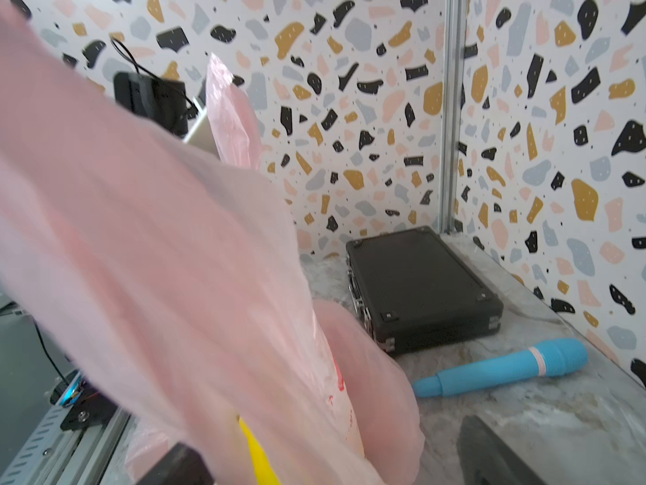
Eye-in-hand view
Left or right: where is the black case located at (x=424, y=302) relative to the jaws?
Right.
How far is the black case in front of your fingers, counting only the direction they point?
34.1 cm.
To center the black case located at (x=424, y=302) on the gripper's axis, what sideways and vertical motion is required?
Right: 13.3 cm, then down: 17.9 cm.
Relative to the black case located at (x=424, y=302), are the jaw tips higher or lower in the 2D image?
Lower.
